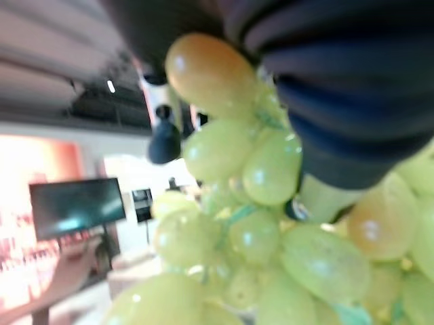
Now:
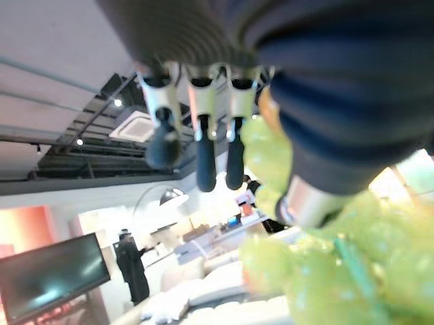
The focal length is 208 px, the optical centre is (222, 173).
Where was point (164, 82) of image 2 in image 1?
on the gripper
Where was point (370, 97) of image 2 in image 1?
on the gripper
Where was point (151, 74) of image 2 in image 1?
on the gripper
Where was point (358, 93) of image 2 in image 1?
on the gripper
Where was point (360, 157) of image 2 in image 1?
on the gripper
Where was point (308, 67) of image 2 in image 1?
on the gripper
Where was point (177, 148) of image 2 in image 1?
on the gripper
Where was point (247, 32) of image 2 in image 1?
on the gripper
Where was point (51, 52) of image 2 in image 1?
out of view
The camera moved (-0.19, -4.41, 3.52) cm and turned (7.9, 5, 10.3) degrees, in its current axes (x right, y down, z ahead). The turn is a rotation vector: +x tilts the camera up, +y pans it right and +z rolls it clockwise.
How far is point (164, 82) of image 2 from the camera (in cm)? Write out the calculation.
Same point in image 1: it moves with the camera, so can't triangulate
Depth ≈ 9.5 cm
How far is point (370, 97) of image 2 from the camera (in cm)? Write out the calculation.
Same point in image 1: it moves with the camera, so can't triangulate
Depth ≈ 4.4 cm
